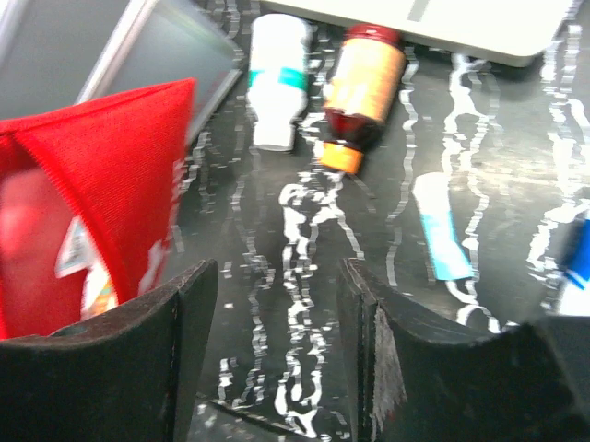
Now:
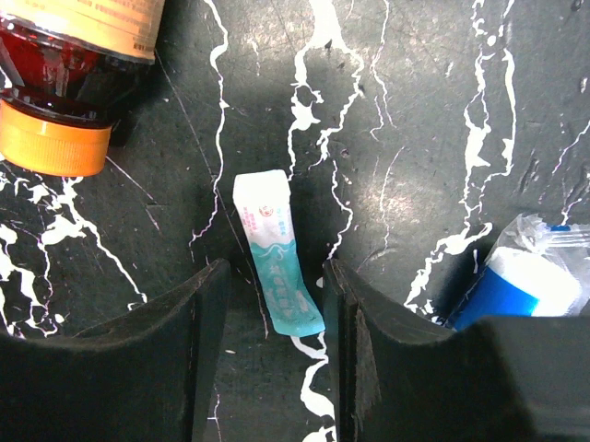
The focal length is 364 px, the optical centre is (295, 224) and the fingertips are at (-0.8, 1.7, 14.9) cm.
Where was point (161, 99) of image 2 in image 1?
[381, 148]
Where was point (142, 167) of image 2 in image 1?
[369, 179]
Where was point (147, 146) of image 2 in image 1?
[372, 169]
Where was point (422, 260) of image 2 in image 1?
[537, 227]
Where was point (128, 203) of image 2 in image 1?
[360, 198]
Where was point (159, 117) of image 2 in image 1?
[378, 157]
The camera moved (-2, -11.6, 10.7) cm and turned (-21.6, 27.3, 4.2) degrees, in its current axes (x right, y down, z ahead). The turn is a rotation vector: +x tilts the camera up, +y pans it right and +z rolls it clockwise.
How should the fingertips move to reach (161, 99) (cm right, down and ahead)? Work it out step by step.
Match in image 1: (381, 148)
Lens distortion: small
Without the rotation = (381, 148) rotated by (21.6, -27.3, -4.2) degrees = (189, -20)
Disparity in y = -20 - 99 = -119 px
Pixels from centre = -20 - 224 = -244 px
Depth = (focal length * move down - pixels from centre * move ahead) / disparity = (364 * (-11.6) - (-244) * 10.7) / (-119) = (-4222.4 - (-2610.8)) / (-119) = -1611.6 / (-119) = 13.5 cm
Right of the camera = (x - centre x) * depth / focal length = (161 - 295) * 13.5 / 364 = -5.0 cm
Down from the camera = (y - centre y) * depth / focal length = (99 - 224) * 13.5 / 364 = -4.6 cm
From the fingertips = (right, down, depth) - fingertips = (-5.0, -4.6, 13.5) - (-0.8, 1.7, 14.9) = (-4.2, -6.3, -1.4) cm
Would closing now pinch that exact spot? no
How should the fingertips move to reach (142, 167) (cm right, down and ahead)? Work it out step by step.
Match in image 1: (369, 179)
Lens distortion: small
Without the rotation = (369, 179) rotated by (21.6, -27.3, -4.2) degrees = (178, 20)
Disparity in y = 20 - 167 = -147 px
Pixels from centre = 20 - 224 = -204 px
Depth = (focal length * move down - pixels from centre * move ahead) / disparity = (364 * (-11.6) - (-204) * 10.7) / (-147) = (-4222.4 - (-2182.8)) / (-147) = -2039.6 / (-147) = 13.9 cm
Right of the camera = (x - centre x) * depth / focal length = (142 - 295) * 13.9 / 364 = -5.8 cm
Down from the camera = (y - centre y) * depth / focal length = (167 - 224) * 13.9 / 364 = -2.2 cm
From the fingertips = (right, down, depth) - fingertips = (-5.8, -2.2, 13.9) - (-0.8, 1.7, 14.9) = (-5.0, -3.9, -1.0) cm
Would closing now pinch that exact spot? no
